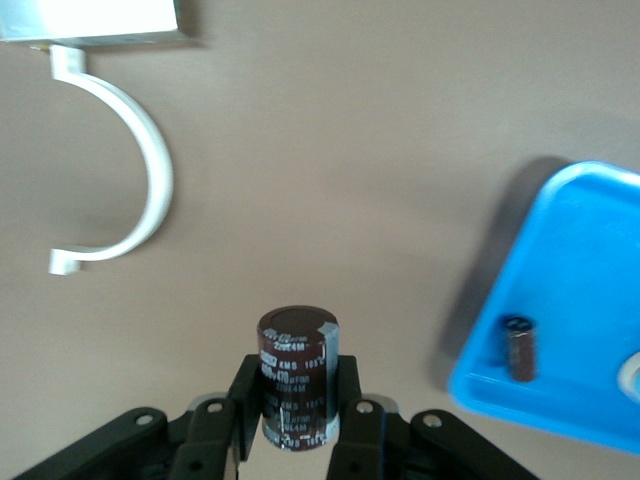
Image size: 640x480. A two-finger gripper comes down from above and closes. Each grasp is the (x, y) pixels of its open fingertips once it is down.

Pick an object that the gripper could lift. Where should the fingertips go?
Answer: [[489, 347], [538, 339]]

